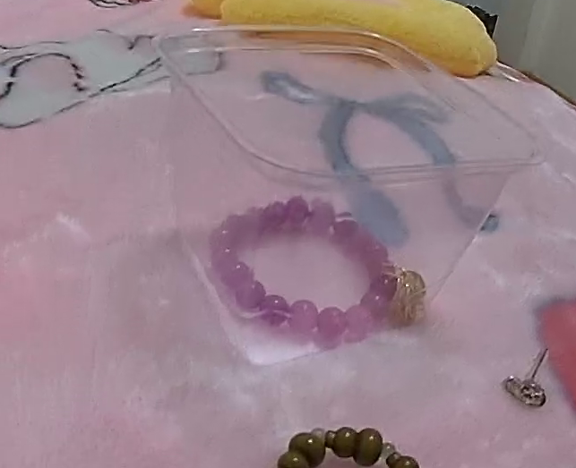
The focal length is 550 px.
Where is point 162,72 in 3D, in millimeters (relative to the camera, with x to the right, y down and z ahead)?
(-82, -113, 359)

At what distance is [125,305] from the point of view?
0.543ft

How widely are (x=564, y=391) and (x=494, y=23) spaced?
4016 millimetres

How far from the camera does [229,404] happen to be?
14.0cm

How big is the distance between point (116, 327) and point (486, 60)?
1.516ft

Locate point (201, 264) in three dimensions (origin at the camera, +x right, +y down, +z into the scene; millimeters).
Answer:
(-30, 10, 188)

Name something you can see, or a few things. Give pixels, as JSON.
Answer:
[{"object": "purple bracelet", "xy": [300, 284]}, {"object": "clear plastic tray", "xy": [486, 163]}]

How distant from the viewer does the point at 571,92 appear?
7.574 feet

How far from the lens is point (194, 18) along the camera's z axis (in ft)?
1.745

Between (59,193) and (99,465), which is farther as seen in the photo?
(59,193)

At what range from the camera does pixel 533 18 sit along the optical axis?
93.74 inches

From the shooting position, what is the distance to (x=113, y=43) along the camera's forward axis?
0.415 m

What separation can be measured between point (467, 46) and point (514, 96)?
0.211ft

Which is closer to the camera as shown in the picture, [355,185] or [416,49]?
[355,185]

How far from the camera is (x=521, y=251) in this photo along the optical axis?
229 mm

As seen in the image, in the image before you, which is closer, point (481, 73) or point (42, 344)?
point (42, 344)

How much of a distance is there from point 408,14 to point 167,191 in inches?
14.03

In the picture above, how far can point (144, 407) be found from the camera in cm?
13.4
